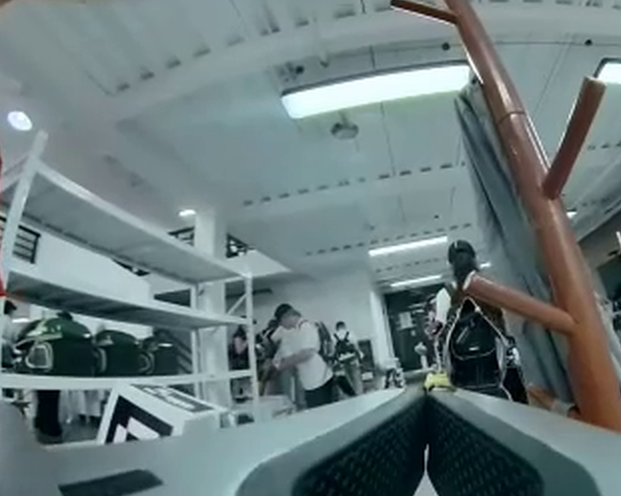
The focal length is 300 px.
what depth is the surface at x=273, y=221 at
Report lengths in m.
Maybe 4.096 m.
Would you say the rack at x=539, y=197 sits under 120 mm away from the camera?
No
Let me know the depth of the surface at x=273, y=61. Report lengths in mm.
Close to 1719 mm.
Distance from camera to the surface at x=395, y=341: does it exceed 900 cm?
No
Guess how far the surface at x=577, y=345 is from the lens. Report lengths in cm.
Its depth is about 14.8 cm.
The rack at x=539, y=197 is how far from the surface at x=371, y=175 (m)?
Somewhere around 3.158 m.
